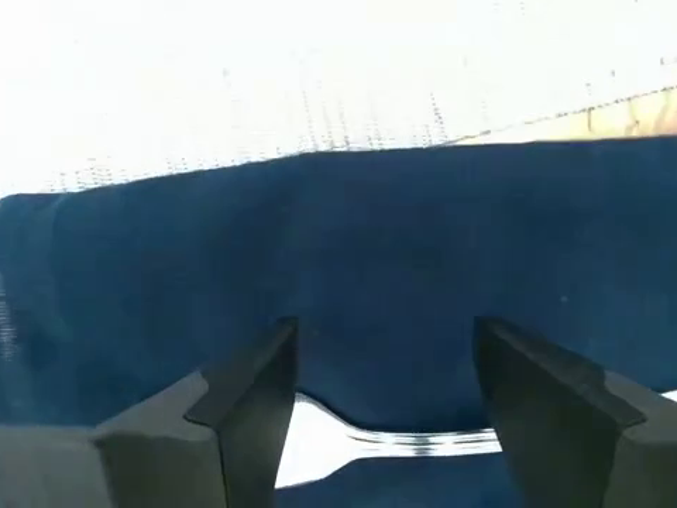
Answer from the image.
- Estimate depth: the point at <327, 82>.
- 11.8 cm
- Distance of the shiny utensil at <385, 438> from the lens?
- 11.7 cm
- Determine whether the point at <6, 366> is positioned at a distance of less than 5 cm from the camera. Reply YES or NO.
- NO
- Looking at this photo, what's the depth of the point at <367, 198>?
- 11.1 cm
